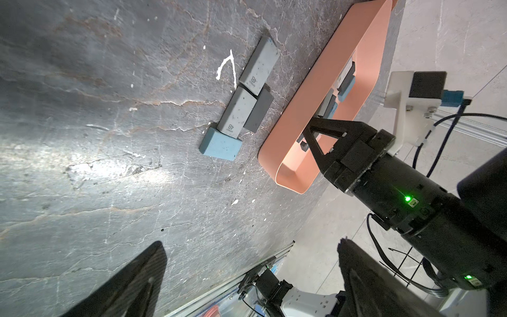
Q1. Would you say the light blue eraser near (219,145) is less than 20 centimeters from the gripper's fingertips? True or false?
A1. true

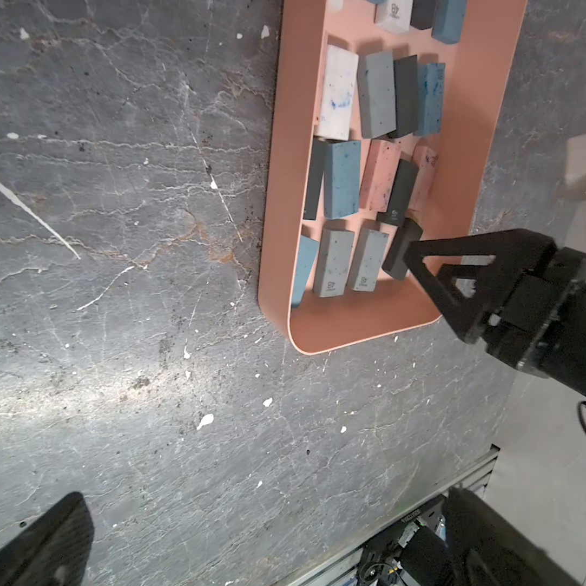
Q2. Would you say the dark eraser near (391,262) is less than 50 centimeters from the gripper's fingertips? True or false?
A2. true

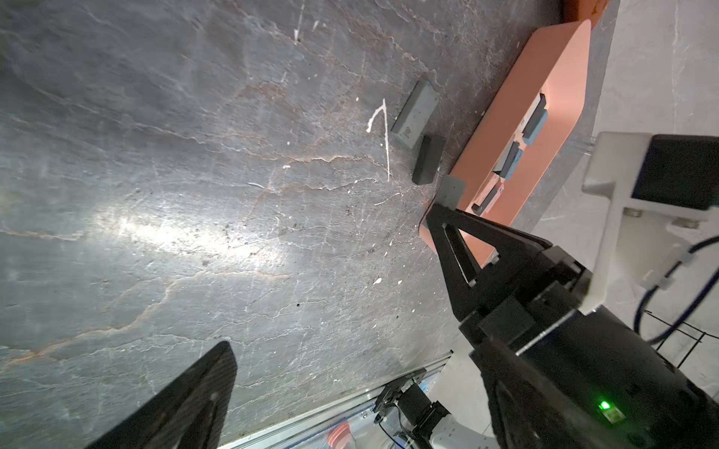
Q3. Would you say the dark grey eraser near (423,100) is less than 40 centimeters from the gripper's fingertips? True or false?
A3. true

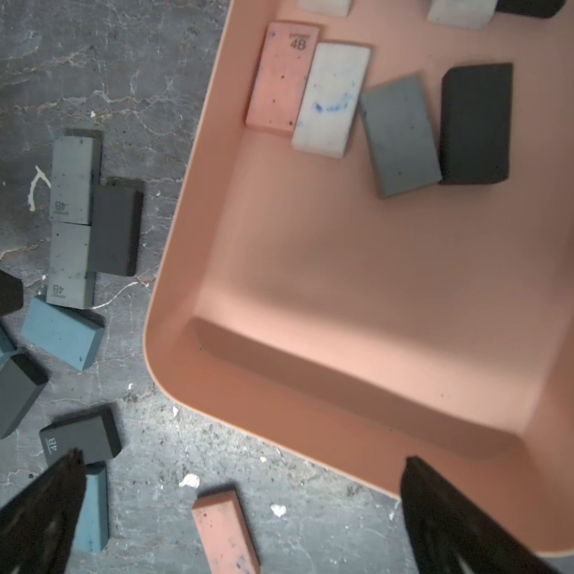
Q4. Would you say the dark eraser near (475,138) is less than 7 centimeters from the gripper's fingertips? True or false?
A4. false

